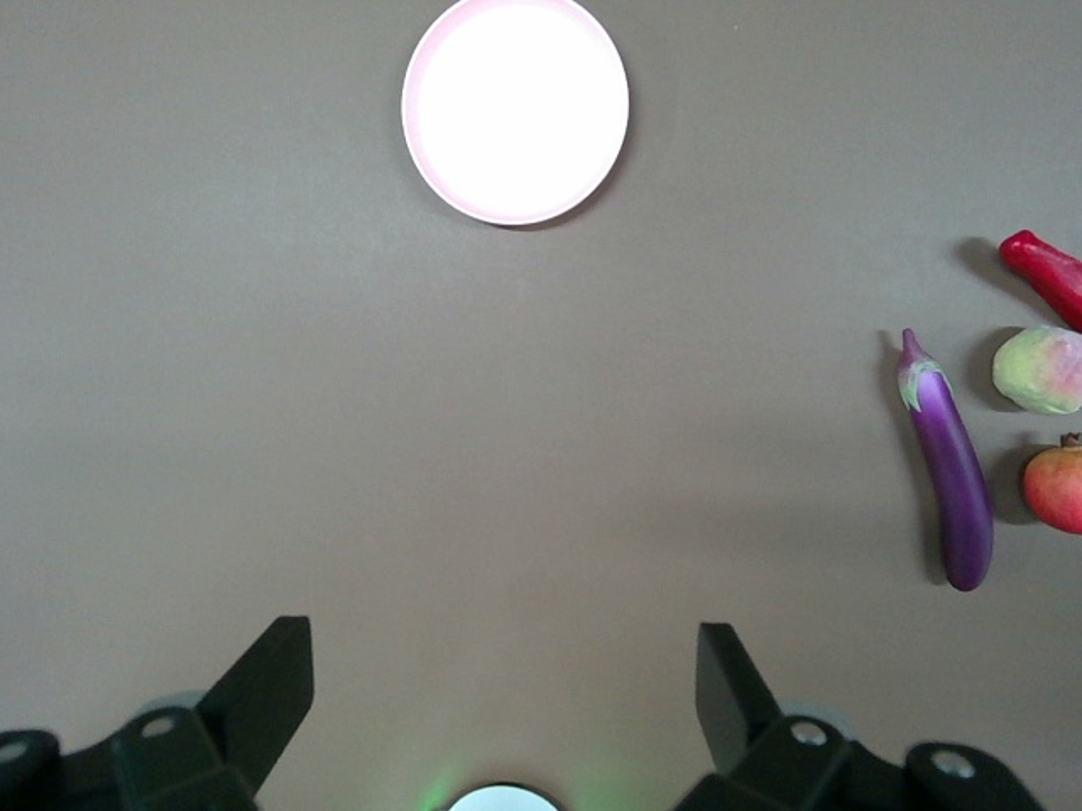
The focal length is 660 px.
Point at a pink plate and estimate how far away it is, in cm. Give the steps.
Pixel: (516, 107)
Edges: (401, 113), (629, 113)
Span in pixels = 629 - 401 = 228 px
Physical span ~ 20.0 cm
Distance from the camera = focal length * physical span / span in pixels = 660 * 20.0 / 228 = 57.9 cm
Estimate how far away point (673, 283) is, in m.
0.604
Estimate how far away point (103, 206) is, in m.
0.631
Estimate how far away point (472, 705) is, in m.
0.683
